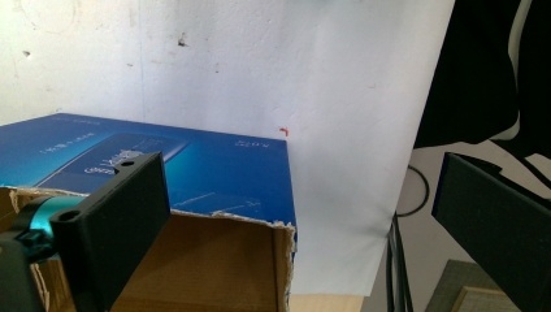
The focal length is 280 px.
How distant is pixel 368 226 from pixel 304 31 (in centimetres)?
23.6

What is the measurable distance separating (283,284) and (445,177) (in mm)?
127

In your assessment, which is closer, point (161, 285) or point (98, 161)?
point (98, 161)

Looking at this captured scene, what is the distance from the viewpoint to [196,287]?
224mm

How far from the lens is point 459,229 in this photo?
89 mm

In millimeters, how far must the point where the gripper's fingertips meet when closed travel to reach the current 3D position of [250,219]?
54

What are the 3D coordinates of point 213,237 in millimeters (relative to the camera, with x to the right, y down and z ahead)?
(-62, 82, 284)

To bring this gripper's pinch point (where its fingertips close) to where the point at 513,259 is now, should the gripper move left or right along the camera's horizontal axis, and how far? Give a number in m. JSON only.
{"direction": "right", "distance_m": 0.050}

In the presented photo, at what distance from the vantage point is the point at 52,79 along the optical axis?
0.287m

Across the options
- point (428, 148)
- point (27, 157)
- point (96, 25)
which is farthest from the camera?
point (428, 148)

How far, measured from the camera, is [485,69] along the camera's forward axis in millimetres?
363

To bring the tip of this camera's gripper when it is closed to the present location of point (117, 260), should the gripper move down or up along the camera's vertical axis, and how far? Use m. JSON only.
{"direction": "down", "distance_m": 0.018}

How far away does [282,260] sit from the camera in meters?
0.206

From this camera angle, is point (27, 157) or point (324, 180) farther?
point (324, 180)

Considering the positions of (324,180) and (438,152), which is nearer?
(324,180)

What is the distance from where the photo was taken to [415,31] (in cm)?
27.4

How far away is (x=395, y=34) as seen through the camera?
27.5 centimetres

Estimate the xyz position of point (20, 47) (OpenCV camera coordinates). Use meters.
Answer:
(-0.252, -0.107, 0.277)

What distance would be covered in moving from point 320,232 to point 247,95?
186 millimetres

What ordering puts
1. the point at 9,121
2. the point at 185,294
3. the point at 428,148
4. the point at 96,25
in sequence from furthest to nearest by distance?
the point at 428,148 → the point at 9,121 → the point at 96,25 → the point at 185,294

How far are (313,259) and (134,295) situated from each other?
21.8cm

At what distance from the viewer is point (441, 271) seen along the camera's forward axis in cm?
117.7

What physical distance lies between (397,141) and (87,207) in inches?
12.02

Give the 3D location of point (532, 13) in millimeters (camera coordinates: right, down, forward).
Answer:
(298, -166, 327)

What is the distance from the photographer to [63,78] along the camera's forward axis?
0.286 meters

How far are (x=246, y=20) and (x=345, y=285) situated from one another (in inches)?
13.54

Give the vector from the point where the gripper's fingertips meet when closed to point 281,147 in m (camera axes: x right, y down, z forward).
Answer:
(-0.004, -0.016, 0.167)
